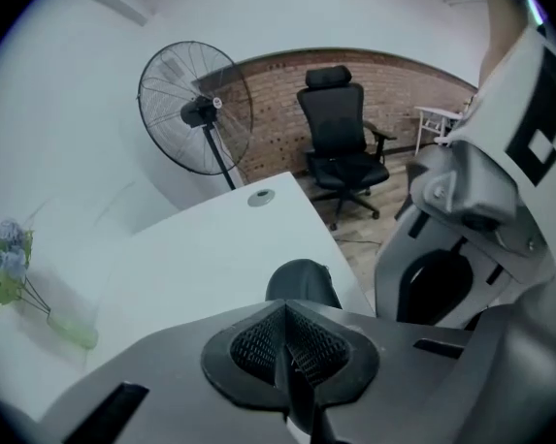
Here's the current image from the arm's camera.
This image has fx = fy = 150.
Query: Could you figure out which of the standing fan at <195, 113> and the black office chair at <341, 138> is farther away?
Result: The more distant is the black office chair.
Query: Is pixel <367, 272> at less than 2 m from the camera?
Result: yes
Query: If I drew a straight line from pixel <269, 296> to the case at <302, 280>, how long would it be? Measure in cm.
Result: ~3.6 cm
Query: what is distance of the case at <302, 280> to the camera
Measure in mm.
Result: Approximately 134 mm.
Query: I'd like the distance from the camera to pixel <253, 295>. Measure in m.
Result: Depth: 0.176 m.
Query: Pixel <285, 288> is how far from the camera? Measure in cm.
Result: Around 13.3 cm.
